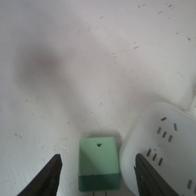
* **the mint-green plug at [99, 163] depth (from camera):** 4 in.
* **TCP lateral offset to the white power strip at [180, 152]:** 3 in right.
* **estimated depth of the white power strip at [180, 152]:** 4 in.
